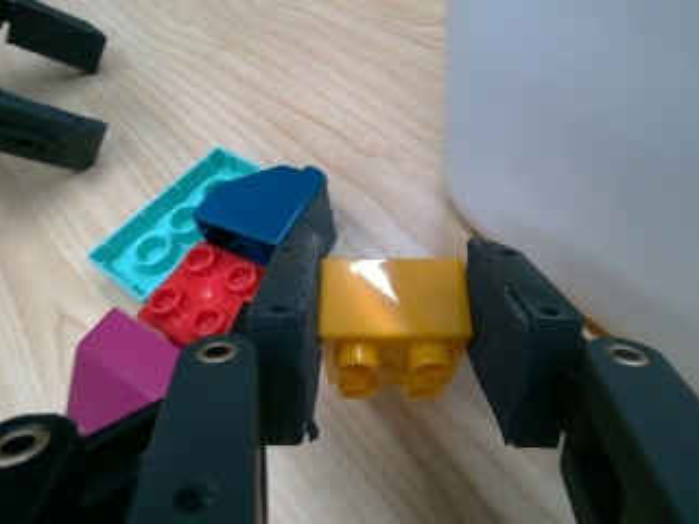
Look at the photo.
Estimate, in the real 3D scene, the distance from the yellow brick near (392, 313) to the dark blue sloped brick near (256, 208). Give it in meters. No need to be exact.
0.06 m

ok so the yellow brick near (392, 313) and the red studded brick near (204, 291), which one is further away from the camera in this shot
The red studded brick

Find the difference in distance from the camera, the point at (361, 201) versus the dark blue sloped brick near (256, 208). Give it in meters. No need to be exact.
0.04 m

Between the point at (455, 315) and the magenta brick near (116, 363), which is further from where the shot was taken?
The magenta brick near (116, 363)

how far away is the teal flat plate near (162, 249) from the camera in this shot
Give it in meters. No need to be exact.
0.17 m

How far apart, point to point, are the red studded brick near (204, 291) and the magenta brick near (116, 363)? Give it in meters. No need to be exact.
0.03 m

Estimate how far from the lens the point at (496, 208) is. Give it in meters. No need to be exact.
0.14 m

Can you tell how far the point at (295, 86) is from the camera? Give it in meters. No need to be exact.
0.23 m

